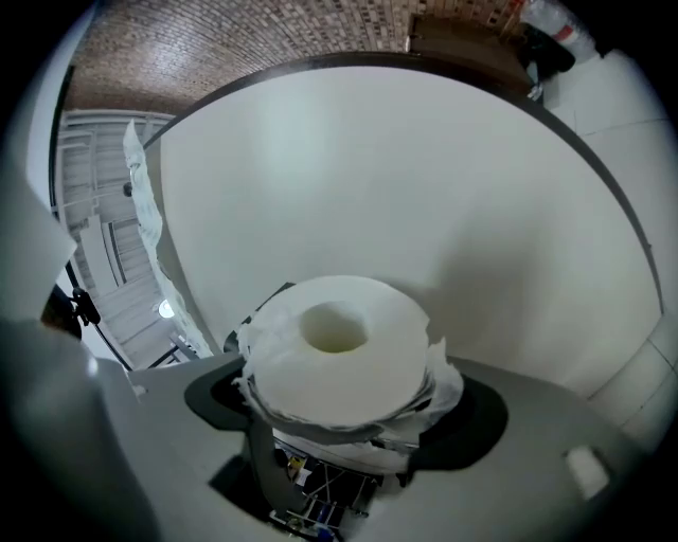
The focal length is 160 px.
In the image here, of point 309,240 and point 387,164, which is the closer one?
point 387,164

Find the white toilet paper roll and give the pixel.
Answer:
[337,361]

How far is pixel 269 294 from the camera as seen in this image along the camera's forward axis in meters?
0.201

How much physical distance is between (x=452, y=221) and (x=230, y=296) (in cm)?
32.3

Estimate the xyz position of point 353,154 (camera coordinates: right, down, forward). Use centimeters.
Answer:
(0.9, -8.4, 10.0)

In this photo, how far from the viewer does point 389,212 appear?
0.110m

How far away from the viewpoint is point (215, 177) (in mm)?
148

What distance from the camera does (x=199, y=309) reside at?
1.193ft

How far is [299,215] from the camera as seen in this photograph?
13.6 centimetres

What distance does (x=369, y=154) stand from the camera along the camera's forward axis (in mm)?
96

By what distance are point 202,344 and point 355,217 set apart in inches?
29.40

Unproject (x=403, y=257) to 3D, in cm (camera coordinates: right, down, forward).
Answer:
(4.9, -1.1, 12.1)

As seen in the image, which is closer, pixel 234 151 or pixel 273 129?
pixel 273 129

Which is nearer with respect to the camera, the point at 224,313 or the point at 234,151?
the point at 234,151

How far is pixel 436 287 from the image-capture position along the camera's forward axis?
0.121 metres

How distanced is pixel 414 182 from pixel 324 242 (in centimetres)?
8.6

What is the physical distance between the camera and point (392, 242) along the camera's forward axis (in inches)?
4.68

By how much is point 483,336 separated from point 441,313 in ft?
0.194
